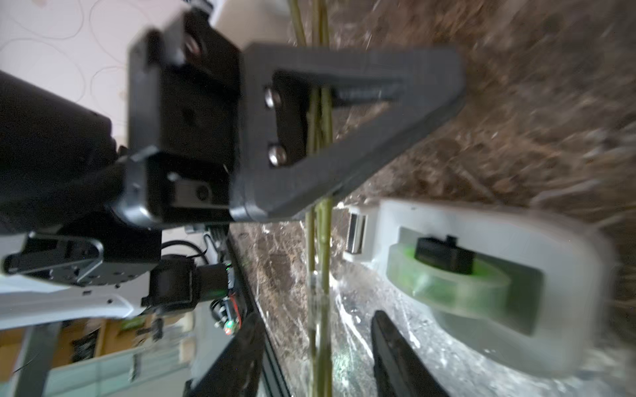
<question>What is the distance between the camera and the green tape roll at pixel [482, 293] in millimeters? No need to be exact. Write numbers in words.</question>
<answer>Eighty-six millimetres.</answer>
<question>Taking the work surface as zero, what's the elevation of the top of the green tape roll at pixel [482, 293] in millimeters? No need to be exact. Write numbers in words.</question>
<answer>Fifty-nine millimetres.</answer>
